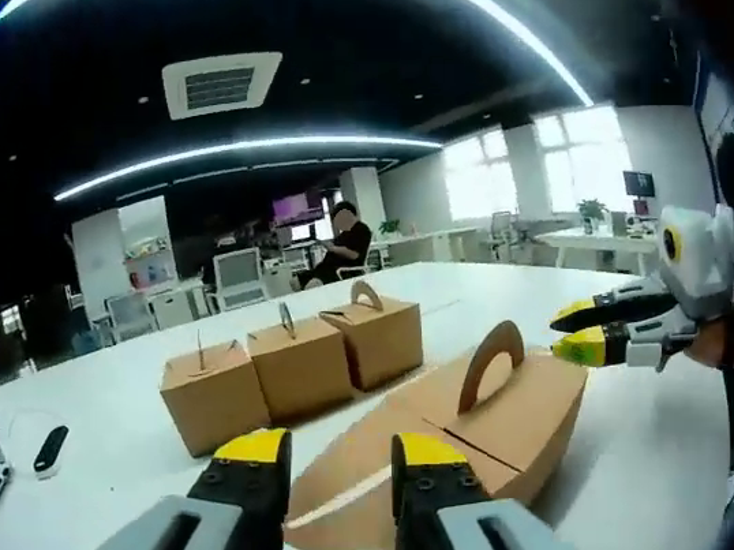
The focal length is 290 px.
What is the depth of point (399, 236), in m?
4.41
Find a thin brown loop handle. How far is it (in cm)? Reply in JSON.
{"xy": [505, 340], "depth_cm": 14.1}
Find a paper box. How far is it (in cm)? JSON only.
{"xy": [381, 328], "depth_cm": 32.4}
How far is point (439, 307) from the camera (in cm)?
58.2
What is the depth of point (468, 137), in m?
4.25
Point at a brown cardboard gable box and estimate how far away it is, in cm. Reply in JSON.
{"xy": [299, 358], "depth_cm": 28.7}
